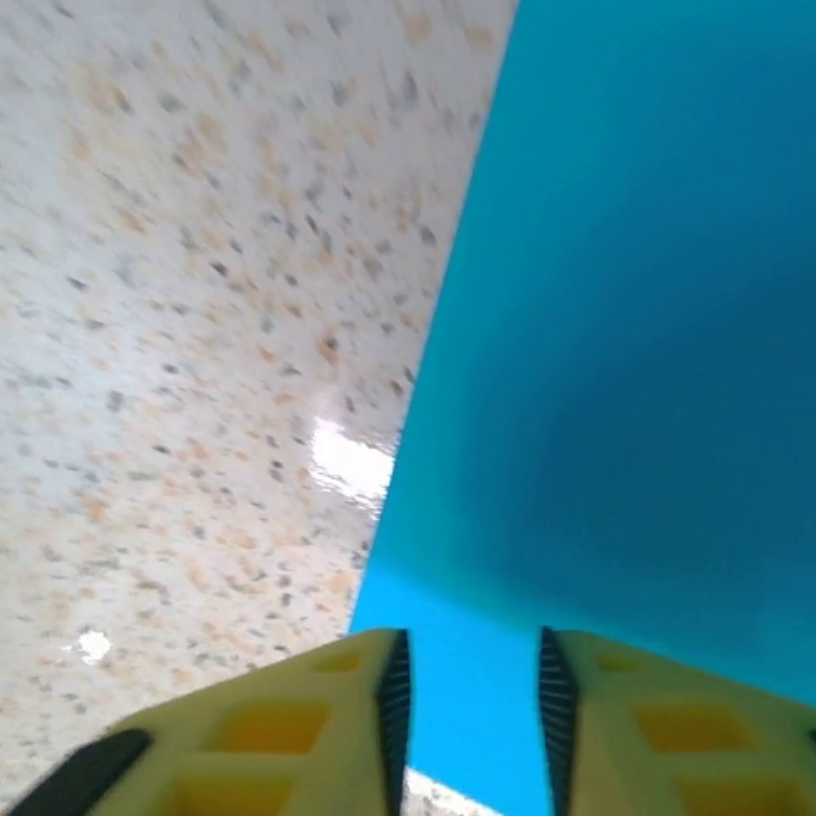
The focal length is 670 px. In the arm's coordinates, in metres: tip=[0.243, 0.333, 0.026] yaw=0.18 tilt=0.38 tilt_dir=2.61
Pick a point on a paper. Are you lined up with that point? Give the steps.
Paper: at (719, 340)
Going straight down, the gripper lands at: (506, 603)
Error right in the image ≈ 0.030 m
Error up in the image ≈ 0.043 m
Image right, in the arm's axes = (cos(yaw), sin(yaw)) = (cos(0.18), sin(0.18)) = (0.984, 0.179)
Image up, in the arm's axes = (-sin(yaw), cos(yaw)) = (-0.179, 0.984)
Move = error right * image right + error up * image up = 0.030 * (0.984, 0.179) + 0.043 * (-0.179, 0.984) = (0.022, 0.048) m
Goal = tip + move = (0.243, 0.333) + (0.022, 0.048) = (0.265, 0.381) m
Length of the move = sqrt(0.022^2 + 0.048^2) = 0.053 m
Lined up (within 0.02 m)? 0.053 >= 0.02, so no
